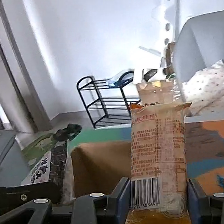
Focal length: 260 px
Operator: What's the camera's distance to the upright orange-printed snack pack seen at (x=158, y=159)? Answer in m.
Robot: 0.14
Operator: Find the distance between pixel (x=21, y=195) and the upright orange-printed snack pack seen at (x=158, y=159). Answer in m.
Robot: 0.10
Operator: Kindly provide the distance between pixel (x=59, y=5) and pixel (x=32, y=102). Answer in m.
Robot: 1.18
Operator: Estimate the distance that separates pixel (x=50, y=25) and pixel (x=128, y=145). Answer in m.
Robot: 2.52
